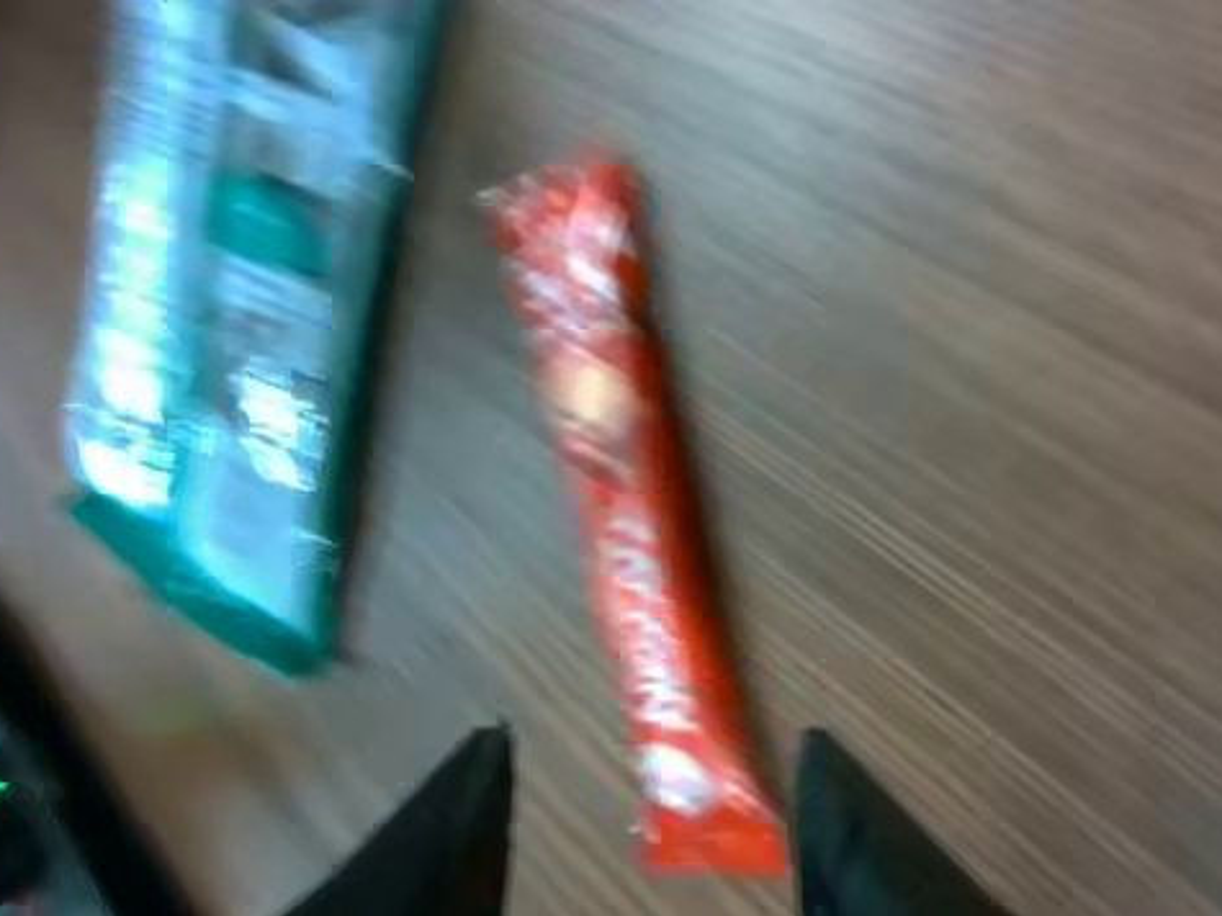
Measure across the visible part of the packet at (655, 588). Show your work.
Real span ≈ 15.9 cm
Edge pixels: (556, 168), (722, 869)
Span in the image = √((722 - 556)² + (869 - 168)²) = 720 px
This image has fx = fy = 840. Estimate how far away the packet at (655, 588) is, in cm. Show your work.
Depth = focal length × real span / span in the image = 840 × 15.9 / 720 = 18.6 cm
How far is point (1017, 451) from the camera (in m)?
0.142
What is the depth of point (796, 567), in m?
0.167
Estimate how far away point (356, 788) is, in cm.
25.5
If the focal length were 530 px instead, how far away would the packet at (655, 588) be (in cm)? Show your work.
Depth = focal length × real span / span in the image = 530 × 15.9 / 720 = 11.7 cm
